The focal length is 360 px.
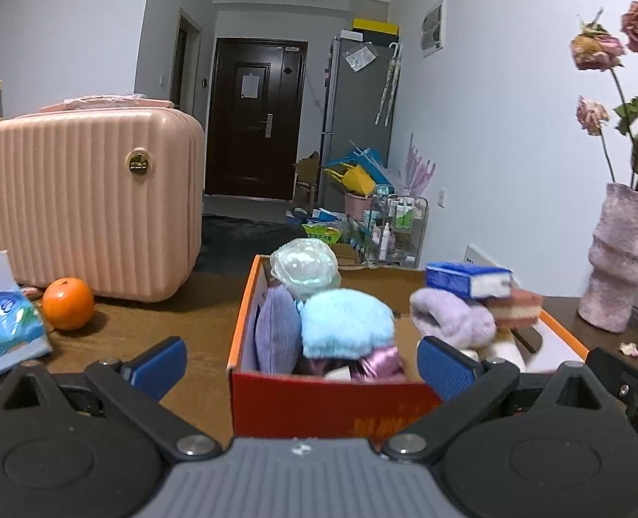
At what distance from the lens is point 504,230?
119.9cm

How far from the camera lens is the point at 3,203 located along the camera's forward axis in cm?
32.6

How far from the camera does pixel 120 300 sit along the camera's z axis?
0.410 m

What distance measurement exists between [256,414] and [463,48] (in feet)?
6.099

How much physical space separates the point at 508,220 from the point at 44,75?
10.446ft

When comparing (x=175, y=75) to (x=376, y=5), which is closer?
(x=376, y=5)

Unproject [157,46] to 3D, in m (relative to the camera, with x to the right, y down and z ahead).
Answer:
(-1.283, -1.714, 2.342)

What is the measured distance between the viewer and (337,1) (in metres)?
3.583

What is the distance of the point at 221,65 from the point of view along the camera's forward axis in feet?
13.120

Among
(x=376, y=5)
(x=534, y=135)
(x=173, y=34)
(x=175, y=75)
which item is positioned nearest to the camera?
(x=534, y=135)

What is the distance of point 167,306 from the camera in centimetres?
41.9

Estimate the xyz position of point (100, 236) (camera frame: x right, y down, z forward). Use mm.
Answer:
(-249, -25, 360)

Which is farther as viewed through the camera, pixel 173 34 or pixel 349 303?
pixel 173 34

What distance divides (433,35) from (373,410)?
7.202ft

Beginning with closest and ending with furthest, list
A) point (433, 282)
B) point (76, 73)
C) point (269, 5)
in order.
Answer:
point (433, 282) → point (76, 73) → point (269, 5)

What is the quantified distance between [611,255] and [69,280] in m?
0.750

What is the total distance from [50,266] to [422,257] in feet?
6.164

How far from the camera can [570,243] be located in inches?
33.00

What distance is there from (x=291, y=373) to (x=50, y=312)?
263 millimetres

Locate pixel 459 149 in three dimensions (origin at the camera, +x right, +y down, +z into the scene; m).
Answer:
(0.679, -0.524, 1.603)

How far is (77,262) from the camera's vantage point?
14.46 inches

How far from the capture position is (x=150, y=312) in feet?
1.308

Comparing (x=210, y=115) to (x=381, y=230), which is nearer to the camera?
(x=381, y=230)
